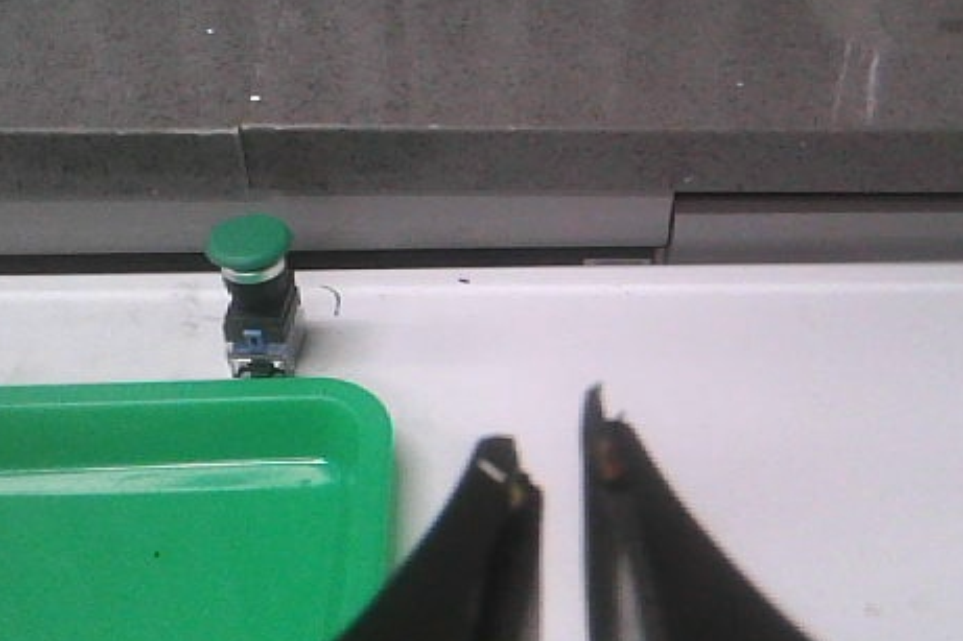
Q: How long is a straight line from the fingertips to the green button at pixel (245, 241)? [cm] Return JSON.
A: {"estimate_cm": 38.4}
